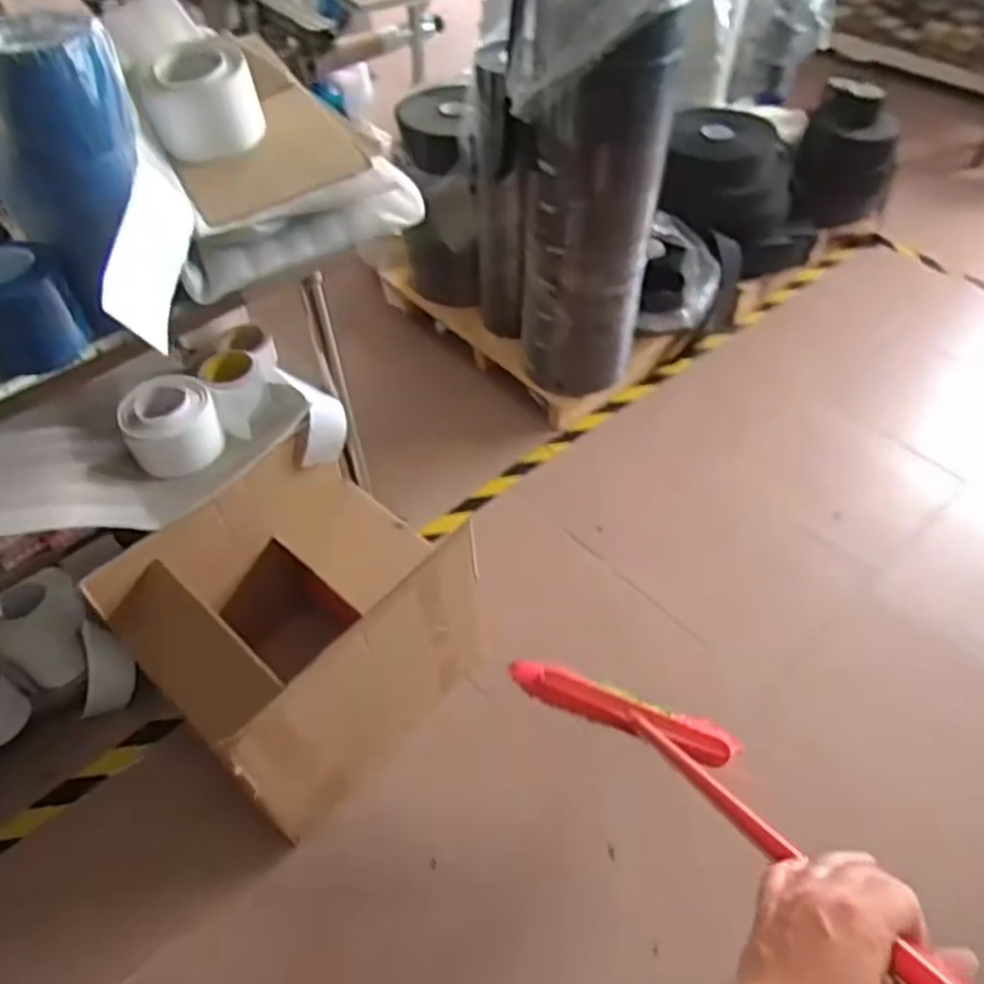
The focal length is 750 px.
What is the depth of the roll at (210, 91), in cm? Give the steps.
Endpoints: (183, 41), (218, 159)
Actual span ≈ 15.8 cm
Span in pixels = sqrt((218 - 183)^2 + (159 - 41)^2) = 123 px
Distance from the camera = focal length * actual span / span in pixels = 750 * 15.8 / 123 = 96.3 cm
